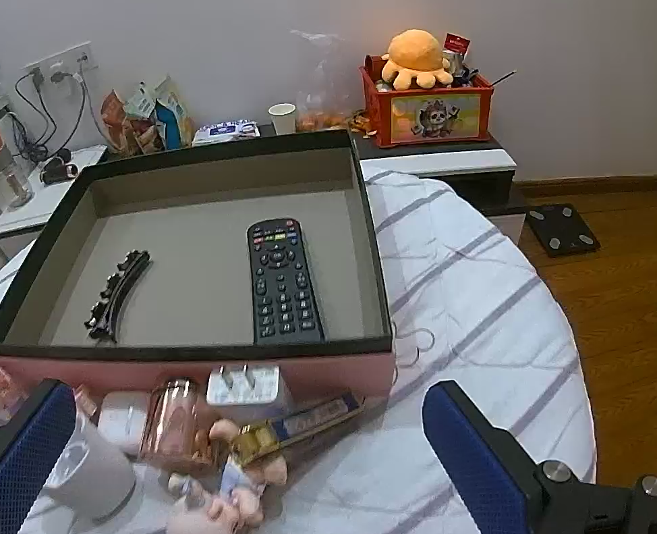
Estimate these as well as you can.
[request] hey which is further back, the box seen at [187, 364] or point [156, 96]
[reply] point [156, 96]
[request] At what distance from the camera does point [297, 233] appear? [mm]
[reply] about 342 mm
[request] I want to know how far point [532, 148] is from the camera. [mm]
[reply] about 1377 mm
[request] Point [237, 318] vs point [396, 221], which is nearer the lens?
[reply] point [237, 318]
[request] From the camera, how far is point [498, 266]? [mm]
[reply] about 319 mm
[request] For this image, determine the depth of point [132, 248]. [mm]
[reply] about 361 mm
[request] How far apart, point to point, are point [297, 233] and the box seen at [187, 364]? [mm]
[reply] about 156 mm
